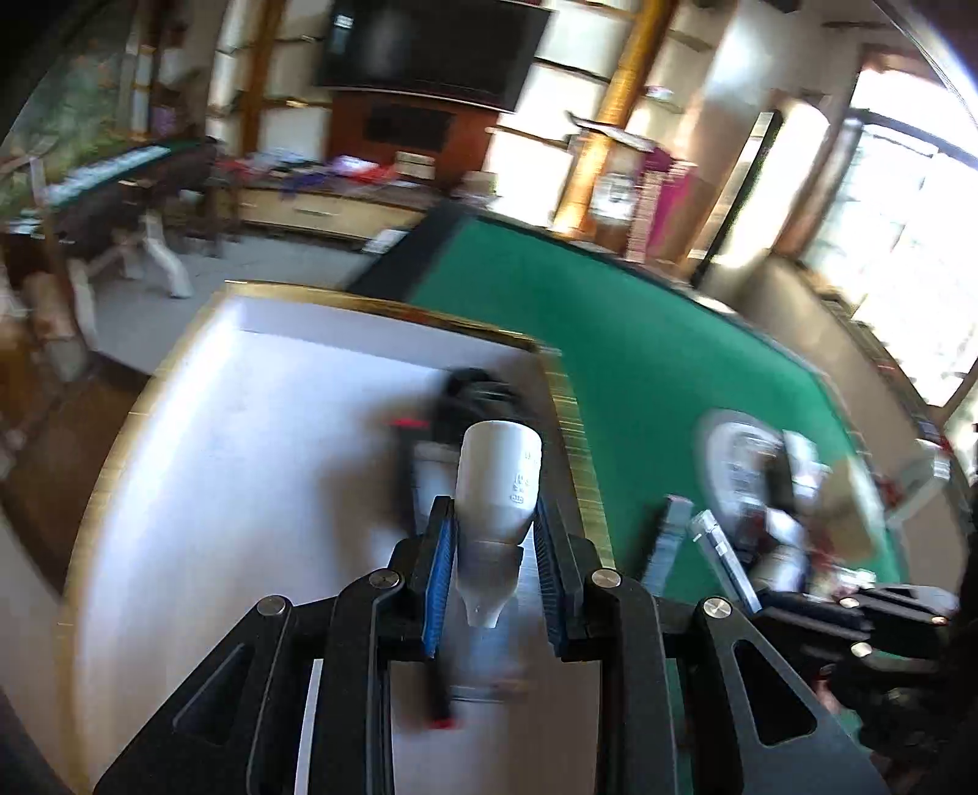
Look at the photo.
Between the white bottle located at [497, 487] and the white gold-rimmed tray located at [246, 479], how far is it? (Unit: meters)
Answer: 0.153m
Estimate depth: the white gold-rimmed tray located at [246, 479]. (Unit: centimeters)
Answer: 17.3cm
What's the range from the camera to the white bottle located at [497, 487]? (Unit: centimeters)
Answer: 10.6cm
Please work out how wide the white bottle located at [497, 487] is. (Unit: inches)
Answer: 0.8in
